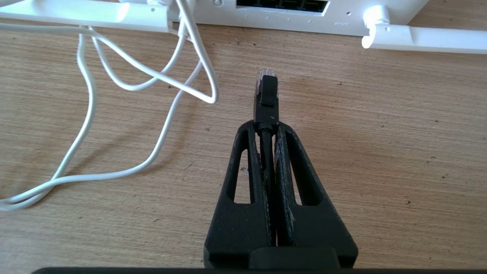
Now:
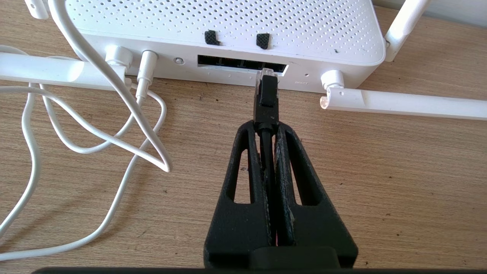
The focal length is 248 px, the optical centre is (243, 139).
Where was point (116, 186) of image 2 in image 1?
[162, 123]
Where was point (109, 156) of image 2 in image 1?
[155, 97]
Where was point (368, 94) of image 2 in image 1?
[417, 30]
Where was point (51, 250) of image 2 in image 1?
[110, 176]
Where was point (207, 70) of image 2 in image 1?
[244, 12]
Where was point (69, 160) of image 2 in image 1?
[119, 100]
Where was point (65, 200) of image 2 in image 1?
[118, 135]
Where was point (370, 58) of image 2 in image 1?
out of view
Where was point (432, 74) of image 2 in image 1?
out of view
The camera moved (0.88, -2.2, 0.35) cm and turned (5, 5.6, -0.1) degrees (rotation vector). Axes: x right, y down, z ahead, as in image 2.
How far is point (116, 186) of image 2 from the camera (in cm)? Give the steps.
Same point in image 1: (162, 123)
Lens distortion: small
With the camera's turn undone = (162, 123) rotated by (-5, -5.6, 0.1) degrees = (134, 144)
Disparity in y = 144 - 186 = -42 px
Pixels from centre = 144 - 139 = 5 px
Depth = (focal length * move down - pixels from centre * move ahead) / disparity = (248 * (-2.2) - 5 * 0.35) / (-42) = (-545.6 - 1.75) / (-42) = -547.35 / (-42) = 13.0 cm
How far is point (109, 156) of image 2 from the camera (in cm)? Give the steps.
Same point in image 1: (155, 97)
Lens distortion: small
With the camera's turn undone = (155, 97) rotated by (-5, -5.6, 0.1) degrees = (128, 118)
Disparity in y = 118 - 156 = -38 px
Pixels from centre = 118 - 139 = -21 px
Depth = (focal length * move down - pixels from centre * move ahead) / disparity = (248 * (-2.2) - (-21) * 0.35) / (-38) = (-545.6 - (-7.35)) / (-38) = -538.25 / (-38) = 14.2 cm
